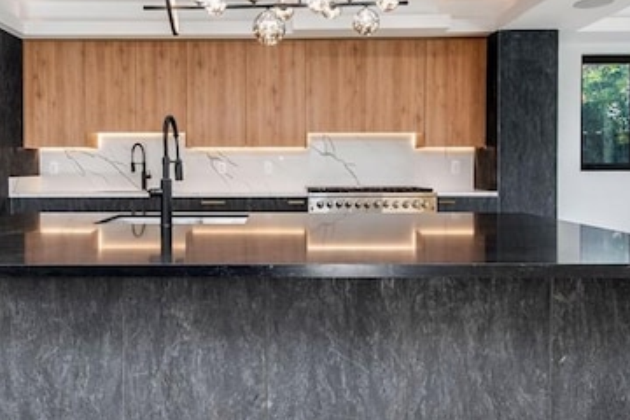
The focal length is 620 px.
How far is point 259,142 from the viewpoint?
18.6 ft

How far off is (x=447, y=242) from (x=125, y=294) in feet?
3.50

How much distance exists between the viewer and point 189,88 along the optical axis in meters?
5.57

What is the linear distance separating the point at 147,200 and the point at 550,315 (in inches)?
157

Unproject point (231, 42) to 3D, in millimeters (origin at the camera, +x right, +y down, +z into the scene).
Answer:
(-769, -1532, 5569)

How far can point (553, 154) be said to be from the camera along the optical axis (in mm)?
5442

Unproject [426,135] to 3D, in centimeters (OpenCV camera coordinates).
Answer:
(101, -69, 574)

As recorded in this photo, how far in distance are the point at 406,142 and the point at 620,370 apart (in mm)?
4153

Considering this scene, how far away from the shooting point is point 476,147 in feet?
19.1

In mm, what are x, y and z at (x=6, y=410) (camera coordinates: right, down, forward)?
(-1010, 654, 1953)

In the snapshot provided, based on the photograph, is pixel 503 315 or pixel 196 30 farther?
pixel 196 30

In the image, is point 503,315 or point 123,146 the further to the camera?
point 123,146

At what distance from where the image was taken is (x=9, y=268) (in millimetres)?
1524

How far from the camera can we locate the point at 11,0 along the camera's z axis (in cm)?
508

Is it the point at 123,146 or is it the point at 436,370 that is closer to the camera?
the point at 436,370

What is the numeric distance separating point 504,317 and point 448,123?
12.8ft

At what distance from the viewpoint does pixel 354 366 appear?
6.68 feet

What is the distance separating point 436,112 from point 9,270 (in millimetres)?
4714

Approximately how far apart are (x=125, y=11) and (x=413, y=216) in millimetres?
3649

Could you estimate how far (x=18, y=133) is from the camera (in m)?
5.43

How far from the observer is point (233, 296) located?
6.56 ft
